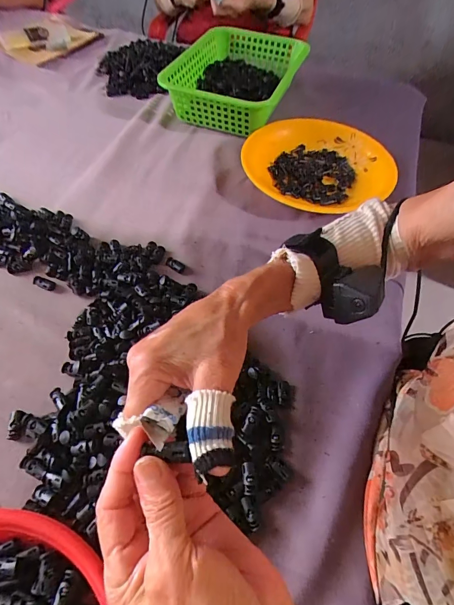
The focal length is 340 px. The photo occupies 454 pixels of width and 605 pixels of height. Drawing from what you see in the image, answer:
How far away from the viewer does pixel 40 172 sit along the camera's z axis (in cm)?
57.8

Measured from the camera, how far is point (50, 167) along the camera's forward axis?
58.2 centimetres

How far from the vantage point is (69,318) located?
41.1 centimetres

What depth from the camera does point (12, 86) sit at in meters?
0.709

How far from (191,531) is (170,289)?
0.270 m

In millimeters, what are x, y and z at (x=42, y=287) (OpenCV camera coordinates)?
(-236, -20, 435)

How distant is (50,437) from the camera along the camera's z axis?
0.319m

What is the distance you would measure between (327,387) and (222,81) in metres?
0.676

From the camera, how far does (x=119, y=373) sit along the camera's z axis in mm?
341

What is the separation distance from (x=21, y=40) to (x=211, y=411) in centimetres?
103.0

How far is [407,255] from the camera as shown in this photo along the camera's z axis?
32.1cm

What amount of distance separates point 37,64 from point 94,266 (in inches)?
27.24

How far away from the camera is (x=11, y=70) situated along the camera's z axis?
0.765 m

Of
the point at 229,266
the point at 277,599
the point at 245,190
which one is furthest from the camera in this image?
the point at 245,190

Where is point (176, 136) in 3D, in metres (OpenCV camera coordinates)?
(-0.095, -0.316, 0.645)

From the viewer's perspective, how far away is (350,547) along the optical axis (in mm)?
294

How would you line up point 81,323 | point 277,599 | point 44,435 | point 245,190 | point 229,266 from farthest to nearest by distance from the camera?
point 245,190 > point 229,266 > point 81,323 > point 44,435 > point 277,599

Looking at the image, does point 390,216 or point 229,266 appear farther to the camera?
point 229,266

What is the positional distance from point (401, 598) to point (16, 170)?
0.737 m

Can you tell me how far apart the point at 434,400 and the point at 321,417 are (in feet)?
0.390

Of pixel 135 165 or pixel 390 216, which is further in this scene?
pixel 135 165

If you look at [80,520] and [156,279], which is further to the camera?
[156,279]

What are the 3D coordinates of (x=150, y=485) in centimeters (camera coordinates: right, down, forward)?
(-4.0, 9.5, 17.7)
